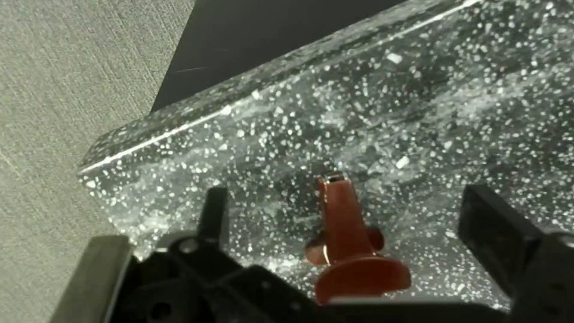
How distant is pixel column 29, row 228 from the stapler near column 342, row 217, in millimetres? A string stretched from the stapler near column 342, row 217 to pixel column 29, row 228 would measure 1157 mm.
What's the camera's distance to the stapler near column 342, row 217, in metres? Measured from the camera, the stapler near column 342, row 217 is 0.183 m away.
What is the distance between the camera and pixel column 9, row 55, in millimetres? The distance from the camera to pixel column 9, row 55 is 921 mm.
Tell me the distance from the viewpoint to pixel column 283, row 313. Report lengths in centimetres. Pixel column 283, row 313 lies at roughly 8.6 cm from the camera.
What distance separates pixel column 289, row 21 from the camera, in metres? From the viewpoint of this photo, pixel column 289, row 21 is 0.311 m away.
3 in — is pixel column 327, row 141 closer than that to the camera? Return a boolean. False
